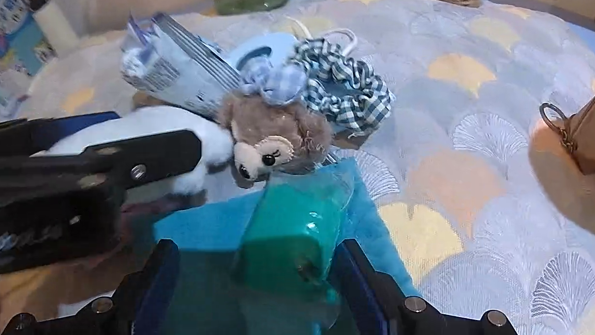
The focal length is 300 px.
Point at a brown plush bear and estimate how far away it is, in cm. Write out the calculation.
Position in the image: (271, 138)
Endpoints: (233, 139), (323, 116)
Apparent span = sqrt((323 - 233)**2 + (139 - 116)**2) = 93 px
Real span ~ 4.8 cm
Distance from the camera = focal length * real span / apparent span = 300 * 4.8 / 93 = 15.5 cm
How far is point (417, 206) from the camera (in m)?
0.135
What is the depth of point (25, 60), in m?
0.388
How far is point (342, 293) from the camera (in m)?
0.100
